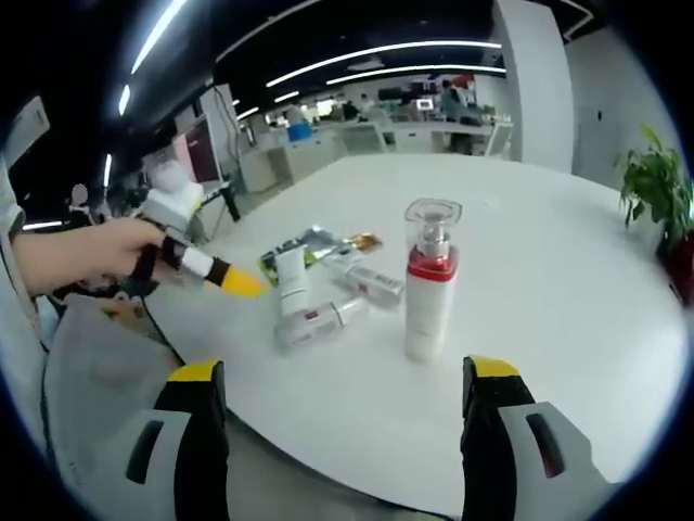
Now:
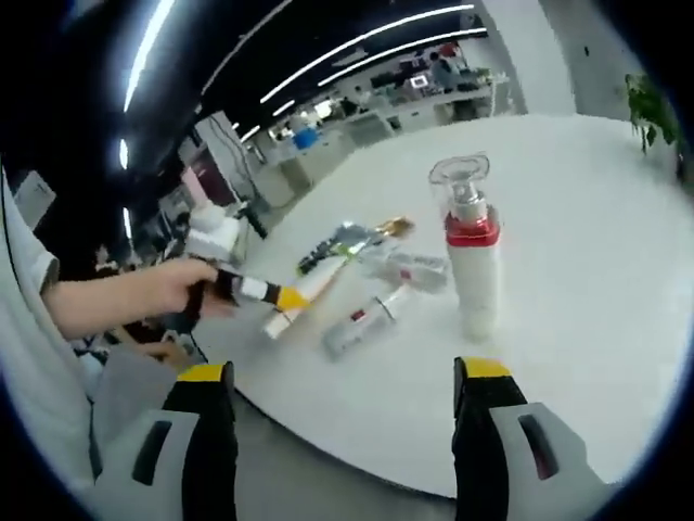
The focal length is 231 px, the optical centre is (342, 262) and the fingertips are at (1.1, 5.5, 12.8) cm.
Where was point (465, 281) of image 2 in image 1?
[415, 308]
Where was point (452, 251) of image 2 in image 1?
[410, 280]
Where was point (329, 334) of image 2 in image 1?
[281, 327]
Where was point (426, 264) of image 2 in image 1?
[385, 283]
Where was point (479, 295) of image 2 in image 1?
[425, 323]
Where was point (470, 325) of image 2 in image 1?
[412, 346]
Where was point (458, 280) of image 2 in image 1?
[409, 306]
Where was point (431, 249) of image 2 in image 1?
[392, 270]
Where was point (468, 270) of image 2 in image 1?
[420, 300]
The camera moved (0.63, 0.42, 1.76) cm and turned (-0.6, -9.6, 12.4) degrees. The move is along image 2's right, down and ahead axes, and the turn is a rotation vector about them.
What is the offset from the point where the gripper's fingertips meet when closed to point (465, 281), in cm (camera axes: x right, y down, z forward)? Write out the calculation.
In image 1: (415, 308)
Lens distortion: small
Without the rotation = (415, 308) rotated by (0.6, 9.6, -12.4) degrees = (469, 287)
Shift in y = 287 - 281 = 6 px, too small to triangulate
Depth ≈ 15.5 cm
Right of the camera ≈ 9.2 cm
Down from the camera ≈ 1.5 cm
Offset = (right, down, depth) - fingertips = (9.2, 1.5, 15.5) - (1.1, 5.5, 12.8) = (8.1, -4.0, 2.7) cm
Between the fingers? no
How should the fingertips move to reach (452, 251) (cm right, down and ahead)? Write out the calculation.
In image 1: (410, 280)
Lens distortion: small
Without the rotation = (410, 280) rotated by (0.6, 9.6, -12.4) degrees = (457, 258)
Shift in y = 258 - 251 = 7 px, too small to triangulate
Depth ≈ 14.4 cm
Right of the camera ≈ 7.5 cm
Down from the camera ≈ -0.7 cm
Offset = (right, down, depth) - fingertips = (7.5, -0.7, 14.4) - (1.1, 5.5, 12.8) = (6.4, -6.2, 1.6) cm
Between the fingers? no
